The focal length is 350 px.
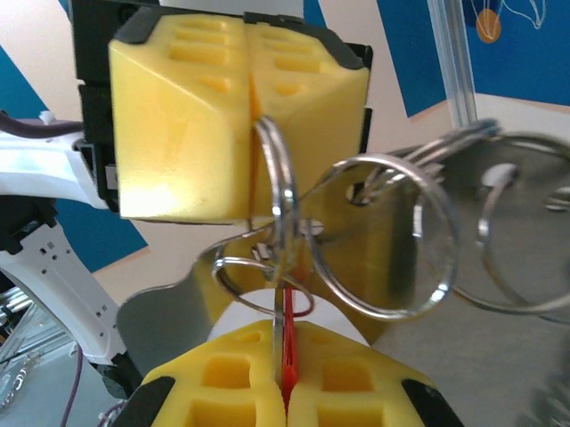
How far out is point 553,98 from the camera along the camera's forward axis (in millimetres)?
572

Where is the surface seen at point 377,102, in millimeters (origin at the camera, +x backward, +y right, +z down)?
(-750, 202, -239)

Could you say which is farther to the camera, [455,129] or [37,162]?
[455,129]

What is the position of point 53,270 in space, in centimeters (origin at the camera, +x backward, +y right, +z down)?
(-39.8, -26.3, 6.6)

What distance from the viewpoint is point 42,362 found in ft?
2.59

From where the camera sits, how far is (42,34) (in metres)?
0.59

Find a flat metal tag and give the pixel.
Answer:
[374,245]

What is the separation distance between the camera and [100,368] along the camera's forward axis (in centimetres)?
46.3

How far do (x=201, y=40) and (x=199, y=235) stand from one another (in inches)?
29.10

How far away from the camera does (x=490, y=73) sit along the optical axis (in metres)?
0.68

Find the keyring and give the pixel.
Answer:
(276, 178)

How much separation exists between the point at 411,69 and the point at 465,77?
118 millimetres

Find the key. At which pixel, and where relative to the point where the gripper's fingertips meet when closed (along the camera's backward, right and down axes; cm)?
[287, 372], offset (2.8, -0.1, -0.4)

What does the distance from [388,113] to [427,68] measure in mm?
119

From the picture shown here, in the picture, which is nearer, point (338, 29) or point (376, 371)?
point (376, 371)

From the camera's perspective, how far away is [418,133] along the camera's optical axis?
0.80 meters

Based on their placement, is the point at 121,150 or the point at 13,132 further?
the point at 13,132

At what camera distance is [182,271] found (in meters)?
0.82

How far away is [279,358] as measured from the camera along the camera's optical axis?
0.07 m

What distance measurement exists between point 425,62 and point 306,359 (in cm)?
80.6
